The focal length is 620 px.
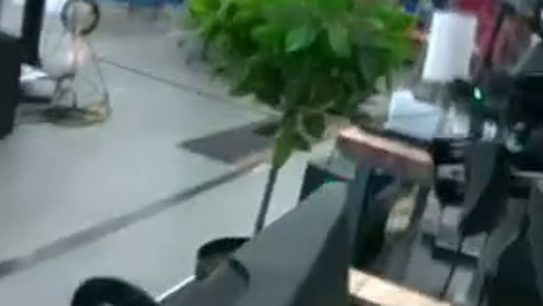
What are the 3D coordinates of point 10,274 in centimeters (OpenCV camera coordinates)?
(-95.3, 44.7, 258.3)

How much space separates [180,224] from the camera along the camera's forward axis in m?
3.276

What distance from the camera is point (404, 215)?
304.5cm

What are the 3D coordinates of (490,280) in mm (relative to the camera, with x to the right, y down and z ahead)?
(257, 151, 707)

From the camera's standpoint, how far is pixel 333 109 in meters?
0.642

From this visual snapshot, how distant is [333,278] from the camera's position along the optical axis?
0.084 meters

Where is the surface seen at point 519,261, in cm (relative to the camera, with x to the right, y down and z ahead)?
(28.6, 12.7, 68.8)

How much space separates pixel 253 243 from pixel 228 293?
1.4 centimetres

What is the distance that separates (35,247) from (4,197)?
1.697 feet

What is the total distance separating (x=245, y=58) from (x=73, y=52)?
16.216ft

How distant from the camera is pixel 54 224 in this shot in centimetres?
303.3

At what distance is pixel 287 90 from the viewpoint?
0.622 meters

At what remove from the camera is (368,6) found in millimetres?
627

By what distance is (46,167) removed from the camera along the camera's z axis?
3.665 m

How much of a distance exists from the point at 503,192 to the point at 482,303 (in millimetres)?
339

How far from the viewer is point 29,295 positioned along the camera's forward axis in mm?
2460
